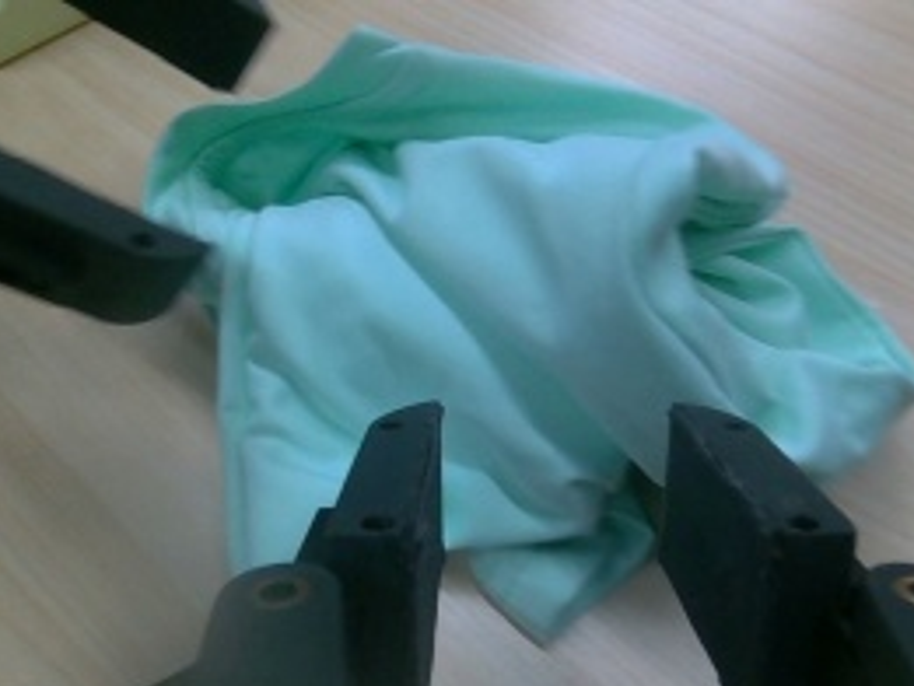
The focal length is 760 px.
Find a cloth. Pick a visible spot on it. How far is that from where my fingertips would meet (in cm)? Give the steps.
Where the fingertips would meet: at (549, 463), depth ≈ 11.2 cm
Cloth: at (520, 264), depth ≈ 11.9 cm
Ahead = object depth − fingertip depth = 11.9 − 11.2 = 0.7 cm
Right of the fingertips ≈ -0.4 cm
Down from the fingertips ≈ -3.1 cm
Total distance = √(ahead² + right² + down²) = √(0.7² + (-0.4)² + (-3.1)²) = 3.2 cm
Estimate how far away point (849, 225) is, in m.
0.218
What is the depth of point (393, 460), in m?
0.086
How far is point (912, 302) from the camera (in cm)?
20.2
